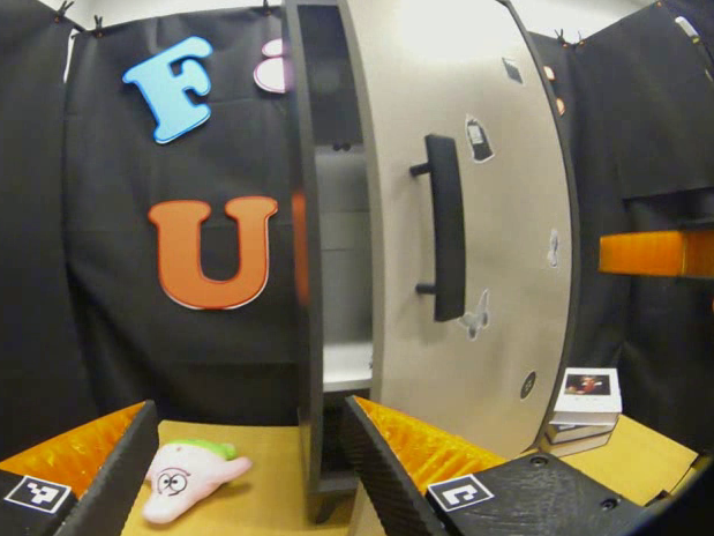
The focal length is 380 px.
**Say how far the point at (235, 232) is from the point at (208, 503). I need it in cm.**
64.0 cm

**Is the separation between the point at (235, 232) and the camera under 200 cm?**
yep

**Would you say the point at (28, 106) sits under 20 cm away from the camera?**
nope

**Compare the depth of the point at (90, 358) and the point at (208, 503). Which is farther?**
the point at (90, 358)

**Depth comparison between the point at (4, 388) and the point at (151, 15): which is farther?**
the point at (151, 15)

